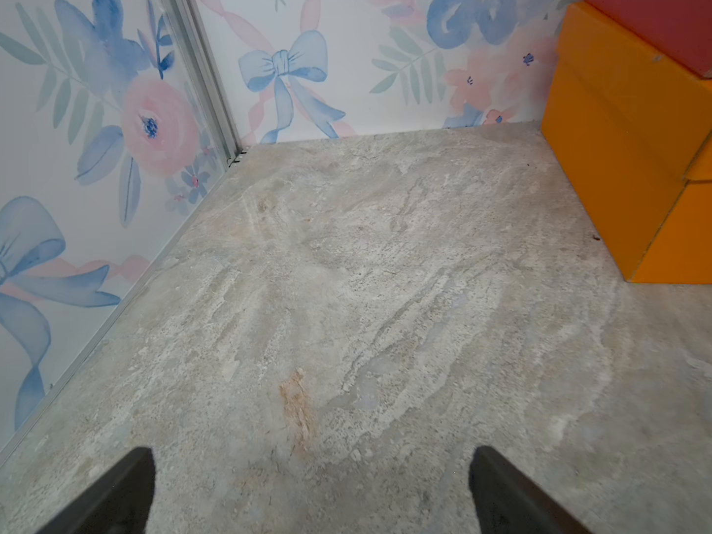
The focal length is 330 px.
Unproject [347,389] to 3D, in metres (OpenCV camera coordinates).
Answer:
(-0.007, 0.077, 0.221)

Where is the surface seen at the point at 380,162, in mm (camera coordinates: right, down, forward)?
(28, -125, 435)

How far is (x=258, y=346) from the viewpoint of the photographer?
9.95 inches

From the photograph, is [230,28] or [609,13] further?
[230,28]

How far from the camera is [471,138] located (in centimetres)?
44.6

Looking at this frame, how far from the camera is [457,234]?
1.052 feet

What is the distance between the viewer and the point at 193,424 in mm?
213

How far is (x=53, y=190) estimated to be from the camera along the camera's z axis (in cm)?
28.8

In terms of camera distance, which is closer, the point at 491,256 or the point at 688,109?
the point at 688,109

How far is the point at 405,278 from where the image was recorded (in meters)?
0.29

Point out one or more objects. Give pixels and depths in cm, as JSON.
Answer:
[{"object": "bottom orange box", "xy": [647, 165], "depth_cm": 24.2}]

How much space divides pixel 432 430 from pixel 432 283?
0.11 metres

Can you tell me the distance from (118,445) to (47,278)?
18.4cm

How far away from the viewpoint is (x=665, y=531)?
0.16 m

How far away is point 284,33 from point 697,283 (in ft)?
1.65

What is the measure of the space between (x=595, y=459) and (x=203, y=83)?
575 mm

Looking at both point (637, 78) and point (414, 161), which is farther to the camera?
point (414, 161)

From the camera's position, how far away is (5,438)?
0.803 feet
